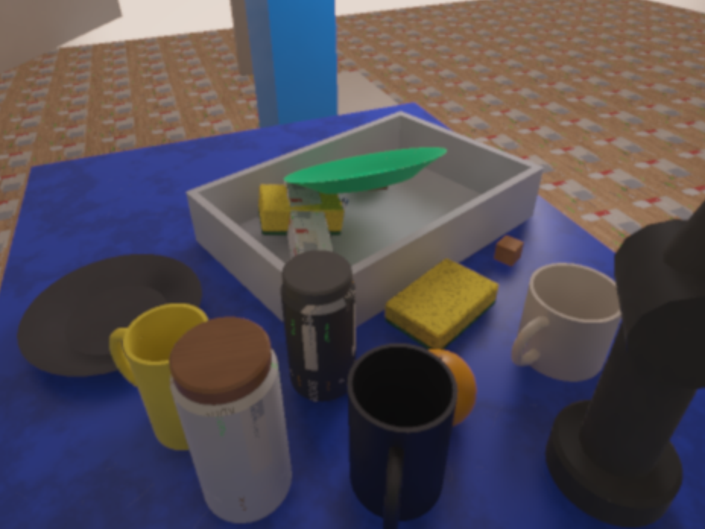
Which one's nearer, the cube at pixel (508,251) or the jar at pixel (233,417)?
The jar.
Please compute the straight-line distance between the sponge at pixel (441,304) and the cube at pixel (508,251). (Unit: cm)
13.8 centimetres.
If you measured from the camera, would the sponge at pixel (441,304) or the spot at pixel (240,332) be closer?
The spot at pixel (240,332).
How far from the camera would you say the spot at pixel (648,178) is, in cm?
233.5 centimetres.
the depth at the spot at pixel (649,367), in cm?
32.1 centimetres.
